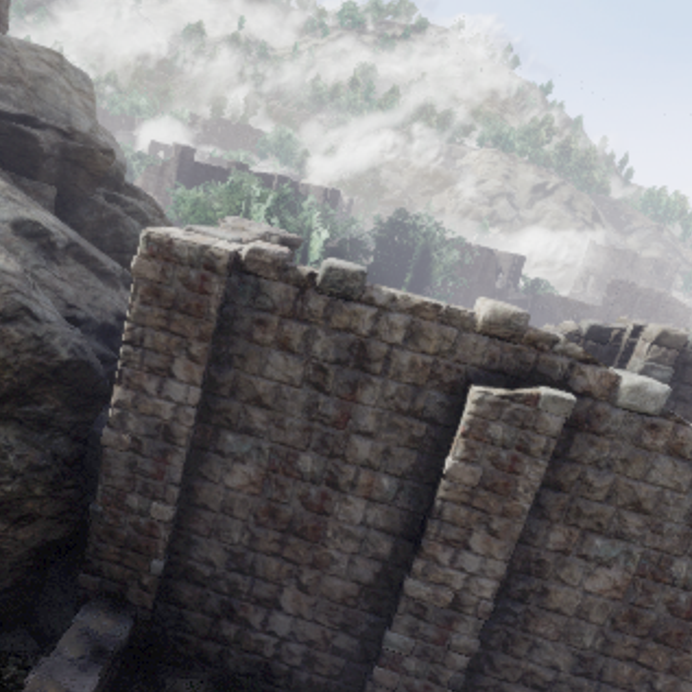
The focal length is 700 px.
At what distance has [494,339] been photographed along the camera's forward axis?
1010 cm

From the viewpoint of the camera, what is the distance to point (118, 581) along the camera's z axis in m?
10.8

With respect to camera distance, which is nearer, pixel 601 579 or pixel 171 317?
pixel 171 317

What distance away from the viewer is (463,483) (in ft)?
33.0

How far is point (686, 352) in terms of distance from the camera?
63.7 feet

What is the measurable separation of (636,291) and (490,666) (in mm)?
80819

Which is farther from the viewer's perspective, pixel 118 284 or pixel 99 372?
pixel 118 284

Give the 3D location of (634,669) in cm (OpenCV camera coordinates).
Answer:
(444, 506, 1089)

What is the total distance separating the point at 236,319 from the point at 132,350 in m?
1.61

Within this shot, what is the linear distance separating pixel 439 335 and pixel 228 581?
17.2ft

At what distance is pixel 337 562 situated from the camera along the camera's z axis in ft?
35.5

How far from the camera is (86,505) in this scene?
451 inches

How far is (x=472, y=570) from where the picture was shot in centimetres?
1030

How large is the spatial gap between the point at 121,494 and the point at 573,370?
22.8 feet

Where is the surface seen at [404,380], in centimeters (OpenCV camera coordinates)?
(81, 55, 1027)

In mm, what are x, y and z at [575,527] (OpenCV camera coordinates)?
(3353, 2733, 10535)

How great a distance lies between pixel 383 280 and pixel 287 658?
164 feet

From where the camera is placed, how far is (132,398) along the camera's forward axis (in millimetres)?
10188

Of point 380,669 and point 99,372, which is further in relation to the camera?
point 99,372

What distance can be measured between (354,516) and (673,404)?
1243 cm

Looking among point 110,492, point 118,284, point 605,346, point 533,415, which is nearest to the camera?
point 533,415

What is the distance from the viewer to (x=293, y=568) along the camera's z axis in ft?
35.8

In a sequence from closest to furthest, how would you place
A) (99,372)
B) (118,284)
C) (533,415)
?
1. (533,415)
2. (99,372)
3. (118,284)
